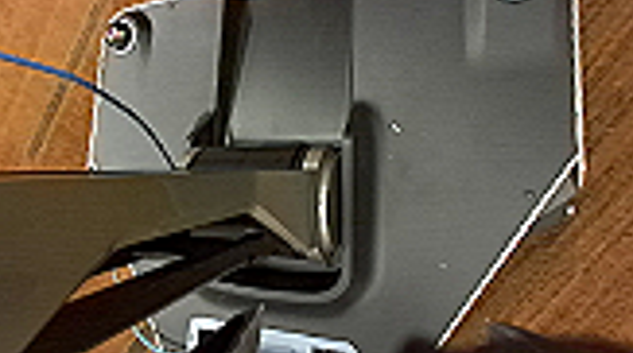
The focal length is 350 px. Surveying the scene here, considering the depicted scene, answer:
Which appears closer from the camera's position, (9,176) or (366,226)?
(9,176)

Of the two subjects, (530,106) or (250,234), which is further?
(530,106)

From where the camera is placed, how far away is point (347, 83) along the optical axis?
0.422 metres

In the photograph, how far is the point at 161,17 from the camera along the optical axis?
528 millimetres

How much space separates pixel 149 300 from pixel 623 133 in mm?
654

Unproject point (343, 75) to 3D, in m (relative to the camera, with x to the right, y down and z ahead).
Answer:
(0.033, -0.123, 0.427)

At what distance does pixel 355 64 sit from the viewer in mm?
406

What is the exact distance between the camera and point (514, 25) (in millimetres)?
360

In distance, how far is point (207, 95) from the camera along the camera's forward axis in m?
0.501

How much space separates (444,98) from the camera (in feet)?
1.224

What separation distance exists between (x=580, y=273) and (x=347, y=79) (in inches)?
18.57

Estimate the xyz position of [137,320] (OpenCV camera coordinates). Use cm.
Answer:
(-8.1, 6.6, 16.0)

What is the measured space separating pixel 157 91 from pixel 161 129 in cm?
5.9

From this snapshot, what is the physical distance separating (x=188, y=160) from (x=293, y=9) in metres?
0.245

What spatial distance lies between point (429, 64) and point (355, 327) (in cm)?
29.7

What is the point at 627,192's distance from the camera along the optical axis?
0.522 metres

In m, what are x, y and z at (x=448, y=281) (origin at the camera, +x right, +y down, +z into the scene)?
(0.132, 0.105, 0.351)

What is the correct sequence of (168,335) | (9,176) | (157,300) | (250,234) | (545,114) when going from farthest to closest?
(168,335), (545,114), (250,234), (157,300), (9,176)

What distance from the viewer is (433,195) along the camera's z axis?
0.364 m

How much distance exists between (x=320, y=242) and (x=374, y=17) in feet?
0.870

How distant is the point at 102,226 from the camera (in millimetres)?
138

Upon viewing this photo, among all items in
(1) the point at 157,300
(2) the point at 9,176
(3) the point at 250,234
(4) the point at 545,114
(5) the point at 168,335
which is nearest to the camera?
(2) the point at 9,176
